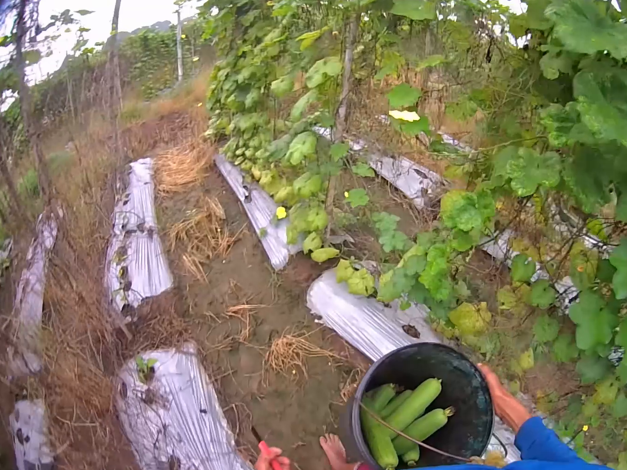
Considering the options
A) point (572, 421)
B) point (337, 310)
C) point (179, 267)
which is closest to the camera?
point (572, 421)

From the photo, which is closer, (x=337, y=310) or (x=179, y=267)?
(x=337, y=310)

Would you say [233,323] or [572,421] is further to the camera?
[233,323]

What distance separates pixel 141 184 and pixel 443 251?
325.0 centimetres

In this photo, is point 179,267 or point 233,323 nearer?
point 233,323

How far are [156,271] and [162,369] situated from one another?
0.835m

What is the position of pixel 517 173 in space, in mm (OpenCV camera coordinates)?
(434, -146, 493)

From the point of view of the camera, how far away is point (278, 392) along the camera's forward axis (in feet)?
4.358

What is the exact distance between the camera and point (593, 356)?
1.644ft

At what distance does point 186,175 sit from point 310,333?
241.9 centimetres

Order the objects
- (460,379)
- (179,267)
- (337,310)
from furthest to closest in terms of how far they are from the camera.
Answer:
1. (179,267)
2. (337,310)
3. (460,379)

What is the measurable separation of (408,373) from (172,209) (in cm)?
253.6

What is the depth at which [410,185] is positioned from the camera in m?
2.733

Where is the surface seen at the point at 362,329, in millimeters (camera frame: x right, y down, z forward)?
(256, 513, 1473)

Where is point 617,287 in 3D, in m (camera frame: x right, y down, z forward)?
(0.621, 0.094, 0.323)

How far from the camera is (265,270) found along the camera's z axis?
6.410 ft

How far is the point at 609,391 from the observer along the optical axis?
0.472 metres

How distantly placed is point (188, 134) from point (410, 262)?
407.6 cm

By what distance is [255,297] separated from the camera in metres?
1.805

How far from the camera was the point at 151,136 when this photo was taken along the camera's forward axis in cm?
431.2

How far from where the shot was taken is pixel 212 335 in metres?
1.566

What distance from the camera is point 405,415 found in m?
0.585

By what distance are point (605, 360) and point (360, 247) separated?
1.506 meters
